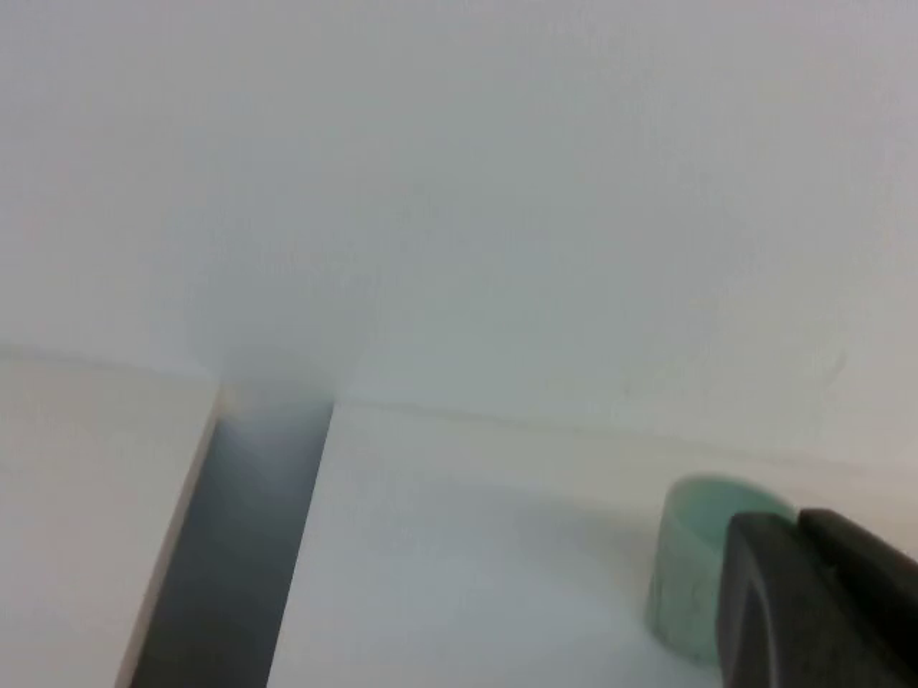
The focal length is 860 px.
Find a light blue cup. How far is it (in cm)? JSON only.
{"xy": [703, 502], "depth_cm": 50.8}
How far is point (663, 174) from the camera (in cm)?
58.9
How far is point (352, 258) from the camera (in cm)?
62.3
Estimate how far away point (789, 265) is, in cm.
62.1
